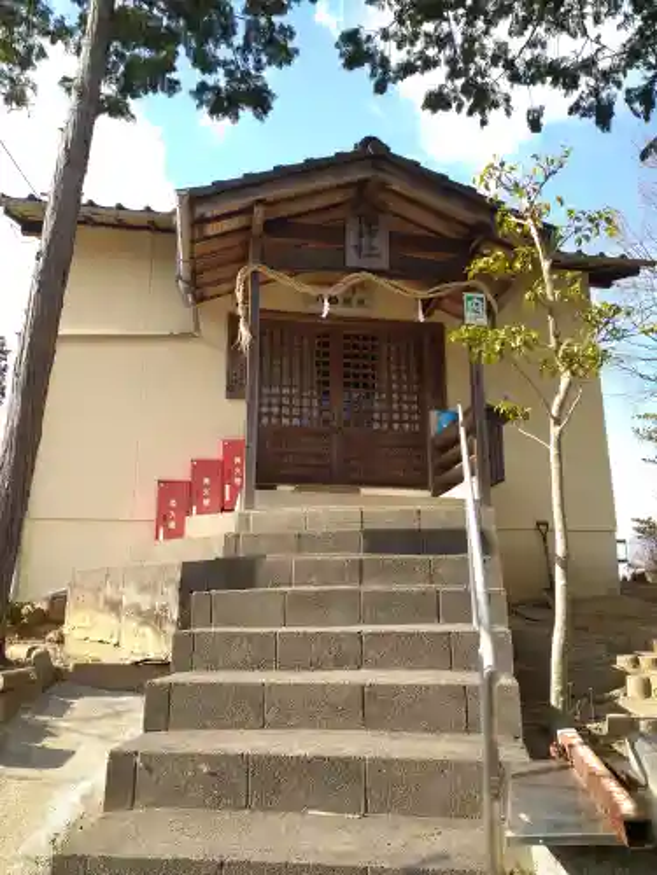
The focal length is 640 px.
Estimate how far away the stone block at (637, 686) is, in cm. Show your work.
Edge pixels: (625, 687), (651, 687)
Real span ≈ 17.6 cm
Span in pixels = 651 − 625 = 26 px
Distance from the camera = focal length × real span / span in pixels = 640 × 17.6 / 26 = 433.2 cm
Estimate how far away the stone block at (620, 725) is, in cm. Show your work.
Edge pixels: (605, 726), (639, 726)
Real span ≈ 19.5 cm
Span in pixels = 639 − 605 = 34 px
Distance from the camera = focal length × real span / span in pixels = 640 × 19.5 / 34 = 367.1 cm
